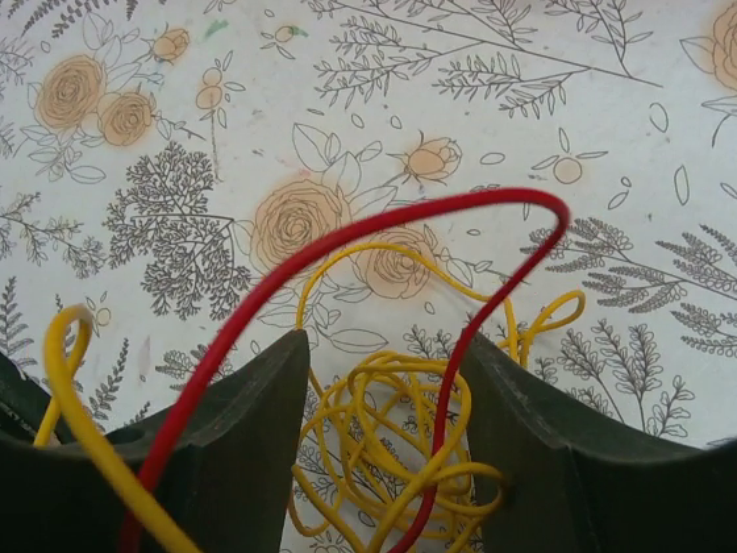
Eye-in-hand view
What distance separates the spot at pixel (170, 190) from the camera? Reply in plain English.
Looks like 21.8cm.
The spot at pixel (662, 423) is how far from the camera? Reply in plain English.
Around 14.4cm.
How far away from the viewer does the spot at pixel (502, 447) sit? Reply in plain English.
9.4cm.
Between the spot at pixel (3, 410) and the spot at pixel (502, 447), how far is it? Reply in plain English.
Around 23.2cm.
Which one is deeper in the image, the spot at pixel (12, 473) or the spot at pixel (154, 300)? Reply in plain English.
That's the spot at pixel (154, 300).
What's the camera's distance to the spot at pixel (3, 410)? Reply in plain English.
23.1cm or so.
